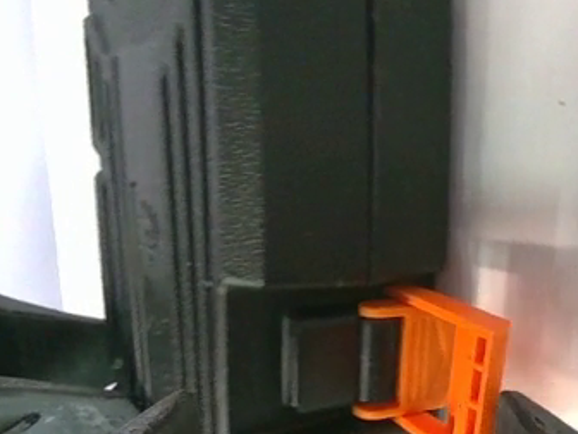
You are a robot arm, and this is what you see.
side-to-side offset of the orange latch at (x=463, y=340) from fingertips Right 0.028 m.
